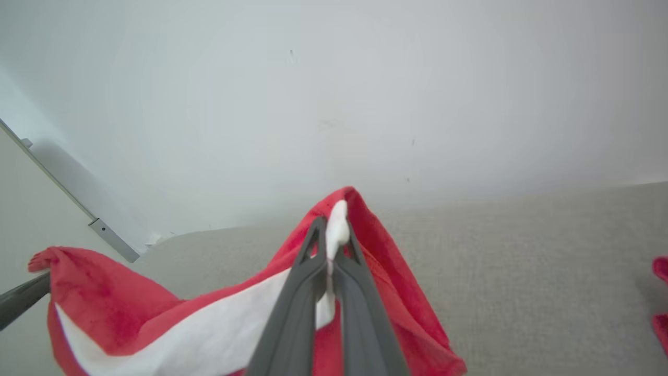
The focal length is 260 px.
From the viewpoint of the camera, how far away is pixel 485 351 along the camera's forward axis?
0.612 ft

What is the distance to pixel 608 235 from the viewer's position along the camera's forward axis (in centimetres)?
21.9

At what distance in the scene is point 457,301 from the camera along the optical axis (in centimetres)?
22.3

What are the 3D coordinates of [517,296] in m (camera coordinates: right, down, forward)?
(0.154, 0.091, 0.208)

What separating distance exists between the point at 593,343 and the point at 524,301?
0.047 meters

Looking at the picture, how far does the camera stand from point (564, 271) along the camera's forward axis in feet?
0.690

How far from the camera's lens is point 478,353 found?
18.7 centimetres

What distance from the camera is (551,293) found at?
200 millimetres

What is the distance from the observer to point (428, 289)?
241mm

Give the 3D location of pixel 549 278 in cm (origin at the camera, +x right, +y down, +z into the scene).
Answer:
(18.4, 7.7, 21.1)

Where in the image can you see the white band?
(337,229)

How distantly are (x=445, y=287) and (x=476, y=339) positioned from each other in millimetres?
50

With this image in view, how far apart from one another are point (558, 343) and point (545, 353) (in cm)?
1.3

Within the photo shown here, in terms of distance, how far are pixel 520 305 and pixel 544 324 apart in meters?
0.019

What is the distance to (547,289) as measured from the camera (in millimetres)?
204
